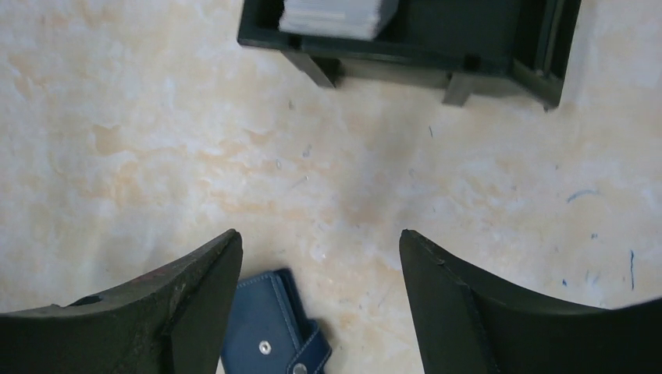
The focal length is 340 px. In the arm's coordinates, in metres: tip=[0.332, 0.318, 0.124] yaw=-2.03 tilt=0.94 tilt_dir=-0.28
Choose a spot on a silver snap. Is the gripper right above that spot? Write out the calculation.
Silver snap: pixel (265, 347)
Spot straight below the gripper: (358, 223)
Offset right in the image ≈ -0.066 m
Offset up in the image ≈ -0.090 m
Image right, in the arm's axes = (cos(yaw), sin(yaw)) = (cos(-2.03), sin(-2.03)) = (-0.443, -0.896)
Image up, in the arm's axes = (-sin(yaw), cos(yaw)) = (0.896, -0.443)
Move = offset right × image right + offset up × image up = -0.066 × (-0.443, -0.896) + (-0.090) × (0.896, -0.443) = (-0.051, 0.099) m
Target = tip + move = (0.332, 0.318) + (-0.051, 0.099) = (0.281, 0.417) m
Distance to move = √((-0.051)² + 0.099²) = 0.111 m
Lined up (within 0.02 m)? 0.111 ≥ 0.02, so no
